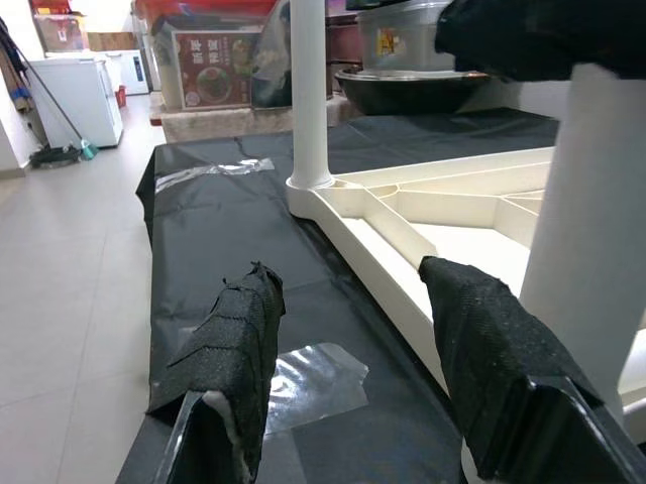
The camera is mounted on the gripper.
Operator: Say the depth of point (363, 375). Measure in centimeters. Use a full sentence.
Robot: The z-distance from the camera to point (363, 375) is 23.8cm.
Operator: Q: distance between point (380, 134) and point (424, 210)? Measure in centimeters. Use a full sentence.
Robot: A straight line from point (380, 134) to point (424, 210) would be 40.6cm long.
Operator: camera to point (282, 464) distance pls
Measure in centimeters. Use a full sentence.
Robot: Point (282, 464) has a depth from the camera of 19.1cm.
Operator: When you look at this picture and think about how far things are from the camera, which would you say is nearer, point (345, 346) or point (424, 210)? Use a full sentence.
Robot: From the camera's viewpoint, the closer of point (345, 346) and point (424, 210) is point (345, 346).
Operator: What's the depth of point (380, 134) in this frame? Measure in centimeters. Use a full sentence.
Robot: In camera coordinates, point (380, 134) has a depth of 77.6cm.
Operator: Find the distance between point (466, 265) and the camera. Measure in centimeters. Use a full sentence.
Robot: Point (466, 265) appears at a camera distance of 9.9cm.
